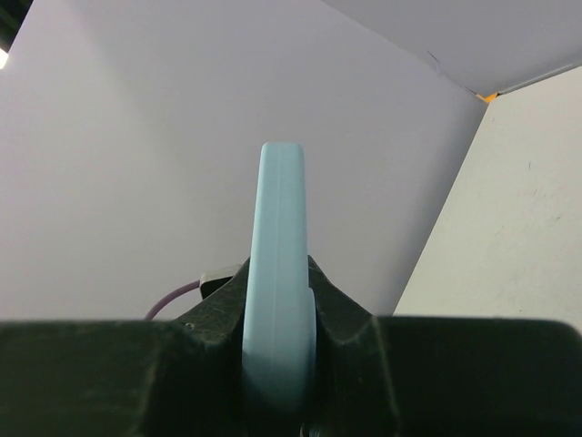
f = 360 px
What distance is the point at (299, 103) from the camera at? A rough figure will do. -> The camera sees the point at (299, 103) at a depth of 78 centimeters.
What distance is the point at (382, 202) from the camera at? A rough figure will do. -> The camera sees the point at (382, 202) at a depth of 82 centimeters.
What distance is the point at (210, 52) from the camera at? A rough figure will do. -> The camera sees the point at (210, 52) at a depth of 74 centimeters.
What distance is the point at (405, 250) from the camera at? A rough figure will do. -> The camera sees the point at (405, 250) at a depth of 83 centimeters.
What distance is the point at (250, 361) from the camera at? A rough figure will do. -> The camera sees the point at (250, 361) at a depth of 7 centimeters.
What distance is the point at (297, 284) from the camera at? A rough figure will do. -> The camera sees the point at (297, 284) at a depth of 9 centimeters.
